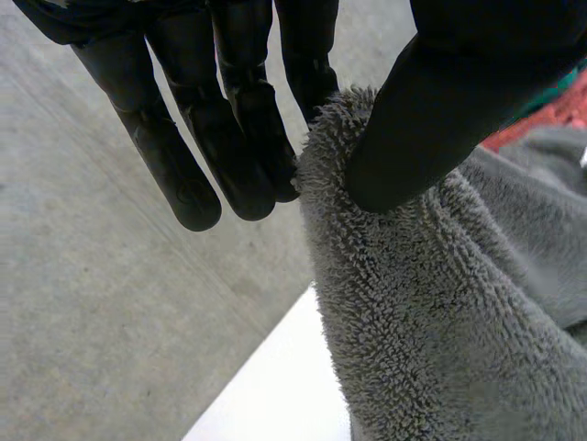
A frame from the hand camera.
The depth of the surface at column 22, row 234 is 54.0 cm.
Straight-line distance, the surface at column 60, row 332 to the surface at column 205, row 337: 22.8 cm.
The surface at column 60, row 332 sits 55.1 cm from the camera.
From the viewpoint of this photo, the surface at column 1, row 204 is 53.2 cm away.
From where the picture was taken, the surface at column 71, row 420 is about 54.6 cm away.
